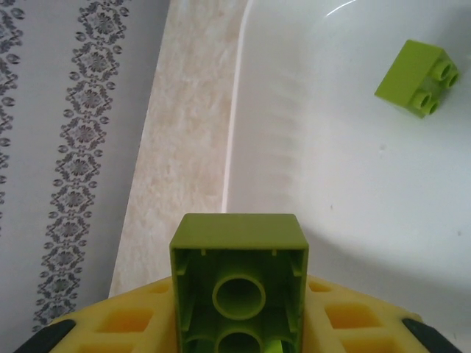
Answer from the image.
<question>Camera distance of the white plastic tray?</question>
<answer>0.188 m</answer>
